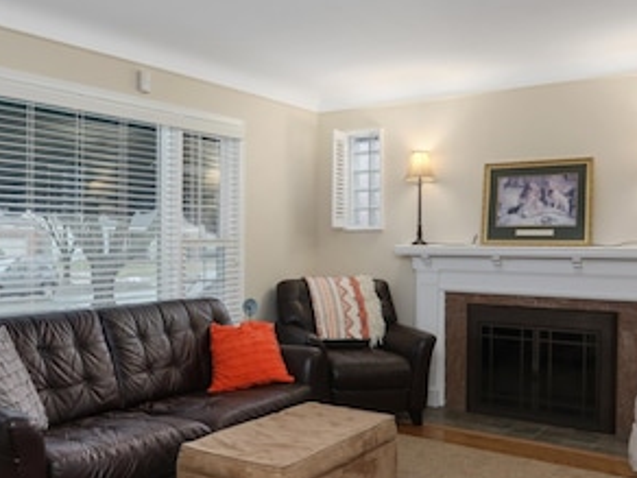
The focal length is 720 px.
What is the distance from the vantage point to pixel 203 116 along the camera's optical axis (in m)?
4.99

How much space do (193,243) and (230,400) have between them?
155 cm

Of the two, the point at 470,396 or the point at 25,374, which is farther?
the point at 470,396

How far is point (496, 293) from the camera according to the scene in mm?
5510

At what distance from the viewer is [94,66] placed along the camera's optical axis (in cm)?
416

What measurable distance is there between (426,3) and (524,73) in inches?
70.5

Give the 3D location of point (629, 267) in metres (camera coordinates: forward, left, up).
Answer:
(5.06, -1.94, -0.18)

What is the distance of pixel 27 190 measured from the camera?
148 inches

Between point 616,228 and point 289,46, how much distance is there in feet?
8.12

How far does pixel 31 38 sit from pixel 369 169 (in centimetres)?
308

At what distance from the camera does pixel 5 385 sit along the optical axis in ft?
9.49

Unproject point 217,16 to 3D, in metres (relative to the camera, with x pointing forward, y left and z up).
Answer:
(3.97, 0.57, 1.23)

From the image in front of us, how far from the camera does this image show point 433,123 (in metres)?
5.83

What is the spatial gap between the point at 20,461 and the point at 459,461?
2728 mm

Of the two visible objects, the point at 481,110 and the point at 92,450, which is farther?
the point at 481,110

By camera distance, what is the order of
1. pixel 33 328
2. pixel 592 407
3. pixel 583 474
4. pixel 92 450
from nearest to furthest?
pixel 92 450 < pixel 33 328 < pixel 583 474 < pixel 592 407

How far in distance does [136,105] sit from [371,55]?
162cm

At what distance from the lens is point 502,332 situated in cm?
555

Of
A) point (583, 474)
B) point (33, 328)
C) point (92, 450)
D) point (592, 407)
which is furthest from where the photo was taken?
point (592, 407)

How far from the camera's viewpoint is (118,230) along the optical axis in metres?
4.37

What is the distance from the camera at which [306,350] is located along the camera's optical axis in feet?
14.2

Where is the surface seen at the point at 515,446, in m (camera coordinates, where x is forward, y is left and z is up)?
(4.81, -1.20, -1.30)

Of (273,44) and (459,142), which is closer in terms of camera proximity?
(273,44)
